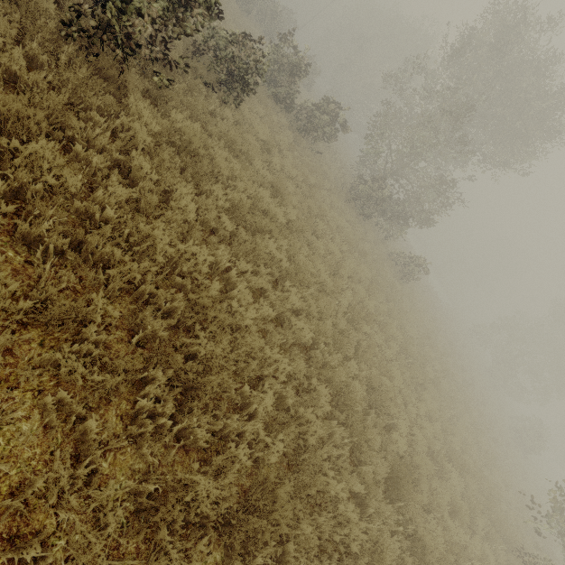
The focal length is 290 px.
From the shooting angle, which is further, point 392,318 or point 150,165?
point 392,318

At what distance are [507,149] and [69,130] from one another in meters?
23.4

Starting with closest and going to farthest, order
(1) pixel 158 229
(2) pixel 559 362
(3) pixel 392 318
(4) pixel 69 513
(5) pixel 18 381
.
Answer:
(4) pixel 69 513 → (5) pixel 18 381 → (1) pixel 158 229 → (3) pixel 392 318 → (2) pixel 559 362

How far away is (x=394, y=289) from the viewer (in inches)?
627

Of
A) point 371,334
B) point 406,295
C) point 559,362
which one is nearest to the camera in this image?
point 371,334

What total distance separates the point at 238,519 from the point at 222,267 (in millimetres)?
3632

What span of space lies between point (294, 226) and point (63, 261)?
20.9ft

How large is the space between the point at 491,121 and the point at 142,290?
72.2ft

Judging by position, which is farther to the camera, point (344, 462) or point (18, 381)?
point (344, 462)

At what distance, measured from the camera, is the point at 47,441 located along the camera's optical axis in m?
2.68

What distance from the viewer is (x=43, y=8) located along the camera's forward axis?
4601 millimetres

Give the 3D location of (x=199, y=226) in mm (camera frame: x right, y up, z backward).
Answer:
(-1571, 1078, -5514)

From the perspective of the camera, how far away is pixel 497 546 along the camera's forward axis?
370 inches

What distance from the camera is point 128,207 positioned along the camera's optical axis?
13.8ft

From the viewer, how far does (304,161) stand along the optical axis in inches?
549

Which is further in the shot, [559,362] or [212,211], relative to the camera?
[559,362]

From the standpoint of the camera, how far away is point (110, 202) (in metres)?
4.08

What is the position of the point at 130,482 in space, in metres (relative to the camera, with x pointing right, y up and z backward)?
(-1.48, -1.95, -2.85)

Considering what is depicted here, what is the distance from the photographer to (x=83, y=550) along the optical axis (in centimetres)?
253

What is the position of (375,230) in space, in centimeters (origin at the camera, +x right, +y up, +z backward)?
(685, 381, -2104)

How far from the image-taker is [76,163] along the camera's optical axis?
4.34m

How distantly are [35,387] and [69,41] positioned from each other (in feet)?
18.0

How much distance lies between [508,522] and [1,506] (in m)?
16.6
